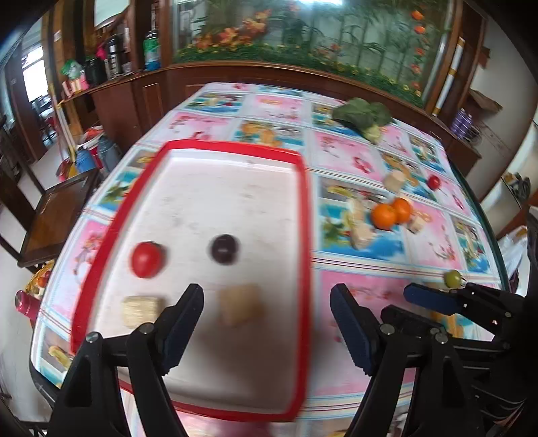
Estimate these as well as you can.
<question>In the image, which direction should the dark plum be nudged to increase its distance from the small tomato at (434,182), left or right?</question>
<answer>Left</answer>
<question>To carry the dark plum over to the small tomato at (434,182), should the arm head toward the left side of the frame?</question>
<answer>No</answer>
<question>If the dark plum were perfectly sharp in this shot, would any blur on the small tomato at (434,182) come from it being behind the focus or in front of the focus?</question>
<answer>Behind the focus</answer>
<question>If a robot cleared objects in order of distance from the camera, farthest first, would the red tomato at (146,260) be cleared before the small tomato at (434,182)?</question>
<answer>No</answer>
<question>If pixel rows were numbered from the bottom of the photo upward, which of the small tomato at (434,182) or the dark plum would sit on a lower-numbered row?</question>
<answer>The dark plum</answer>
